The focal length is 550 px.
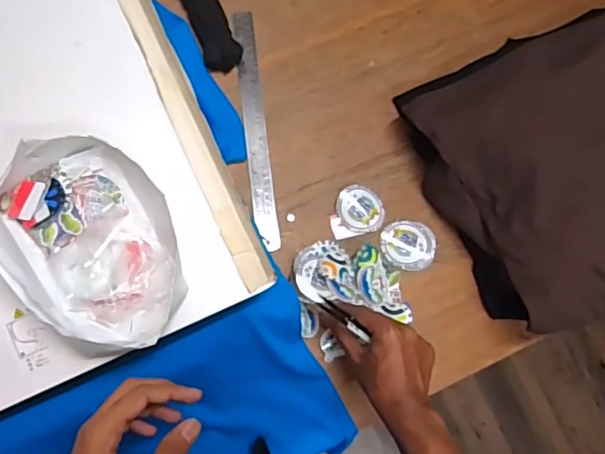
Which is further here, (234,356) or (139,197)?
(234,356)

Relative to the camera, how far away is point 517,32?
833 mm

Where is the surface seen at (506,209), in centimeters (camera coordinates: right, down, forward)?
(22.9, -1.7, 69.3)

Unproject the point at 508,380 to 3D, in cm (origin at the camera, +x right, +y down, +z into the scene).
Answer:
(53.9, 41.9, 157.0)

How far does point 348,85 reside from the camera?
30.81 inches

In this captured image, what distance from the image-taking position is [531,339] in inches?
29.80

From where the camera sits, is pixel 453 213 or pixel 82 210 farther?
pixel 453 213

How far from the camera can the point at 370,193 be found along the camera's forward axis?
0.743 meters

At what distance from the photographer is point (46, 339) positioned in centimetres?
48.5

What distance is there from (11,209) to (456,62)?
1.978 feet

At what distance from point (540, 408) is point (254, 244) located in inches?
51.53

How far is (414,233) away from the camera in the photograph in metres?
0.745

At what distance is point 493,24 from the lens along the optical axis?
2.710ft

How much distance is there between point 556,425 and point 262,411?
3.920 feet

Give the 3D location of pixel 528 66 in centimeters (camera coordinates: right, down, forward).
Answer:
(26.7, -19.2, 75.0)

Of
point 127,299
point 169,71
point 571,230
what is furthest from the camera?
point 571,230

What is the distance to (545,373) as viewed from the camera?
5.250 feet

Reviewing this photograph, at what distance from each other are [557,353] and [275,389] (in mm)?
1190

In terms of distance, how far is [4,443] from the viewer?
54.9cm

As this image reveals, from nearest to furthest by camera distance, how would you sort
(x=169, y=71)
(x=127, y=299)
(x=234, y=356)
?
(x=127, y=299)
(x=169, y=71)
(x=234, y=356)

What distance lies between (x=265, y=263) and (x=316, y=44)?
1.222ft

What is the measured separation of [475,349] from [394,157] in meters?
0.266
